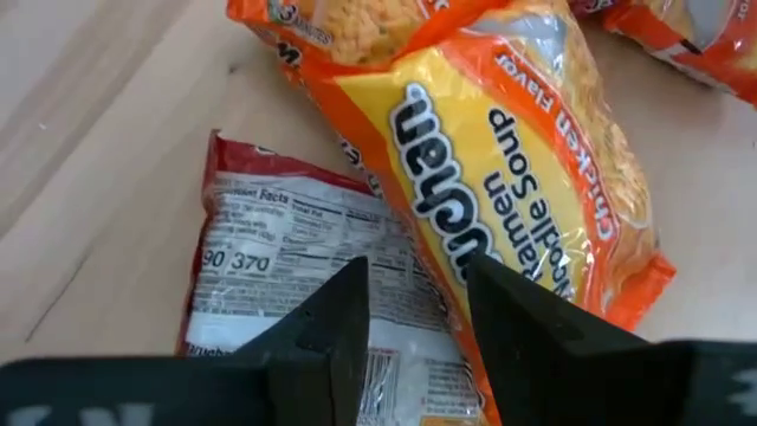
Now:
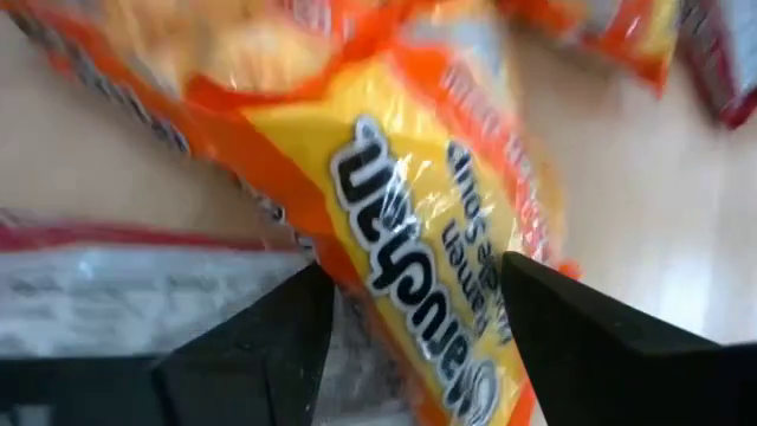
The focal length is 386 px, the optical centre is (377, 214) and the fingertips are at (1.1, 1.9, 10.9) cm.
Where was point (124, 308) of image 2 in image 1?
[322, 222]
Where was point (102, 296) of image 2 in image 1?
[309, 211]
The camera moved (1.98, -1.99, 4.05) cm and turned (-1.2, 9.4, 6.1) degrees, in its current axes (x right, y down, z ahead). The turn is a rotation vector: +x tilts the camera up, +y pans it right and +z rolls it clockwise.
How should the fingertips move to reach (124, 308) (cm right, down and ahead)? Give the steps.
Match in image 1: (322, 222)
Lens distortion: small
Corrected for the turn = (322, 222) rotated by (1.2, -9.4, -6.1) degrees = (256, 224)
Parallax in x = 256 - 124 = 132 px
Pixels from centre = 256 - 377 = -121 px
Depth = (focal length * move right - pixels from centre * move ahead) / parallax = (386 * 1.98 - (-121) * 4.05) / 132 = (764.28 - (-490.05)) / 132 = 1254.33 / 132 = 9.5 cm
Right of the camera = (x - centre x) * depth / focal length = (124 - 377) * 9.5 / 386 = -6.2 cm
Down from the camera = (y - centre y) * depth / focal length = (308 - 214) * 9.5 / 386 = 2.3 cm
Offset = (right, down, depth) - fingertips = (-6.2, 2.3, 9.5) - (1.1, 1.9, 10.9) = (-7.3, 0.4, -1.4) cm
Would the fingertips close on that exact spot? no
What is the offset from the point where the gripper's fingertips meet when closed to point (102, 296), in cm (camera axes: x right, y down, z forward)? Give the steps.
Match in image 1: (309, 211)
Lens distortion: small
Corrected for the turn = (309, 211) rotated by (1.2, -9.4, -6.1) degrees = (241, 214)
Parallax in x = 241 - 102 = 139 px
Pixels from centre = 241 - 377 = -136 px
Depth = (focal length * move right - pixels from centre * move ahead) / parallax = (386 * 1.98 - (-136) * 4.05) / 139 = (764.28 - (-550.8)) / 139 = 1315.08 / 139 = 9.5 cm
Right of the camera = (x - centre x) * depth / focal length = (102 - 377) * 9.5 / 386 = -6.8 cm
Down from the camera = (y - centre y) * depth / focal length = (296 - 214) * 9.5 / 386 = 2.0 cm
Offset = (right, down, depth) - fingertips = (-6.8, 2.0, 9.5) - (1.1, 1.9, 10.9) = (-7.9, 0.1, -1.4) cm
Would the fingertips close on that exact spot? no
